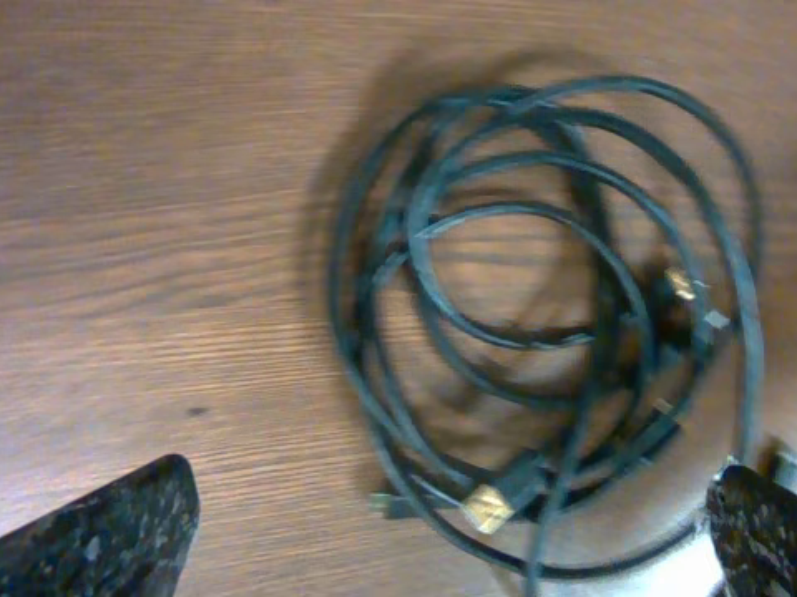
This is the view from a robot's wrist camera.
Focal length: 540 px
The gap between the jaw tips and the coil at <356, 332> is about 12.7cm.
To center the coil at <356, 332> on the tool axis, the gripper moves 4.3cm to the left and 3.3cm down.
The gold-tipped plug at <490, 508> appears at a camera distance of 21.2cm.
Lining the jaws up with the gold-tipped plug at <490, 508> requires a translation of 1.0cm to the right and 9.5cm down.
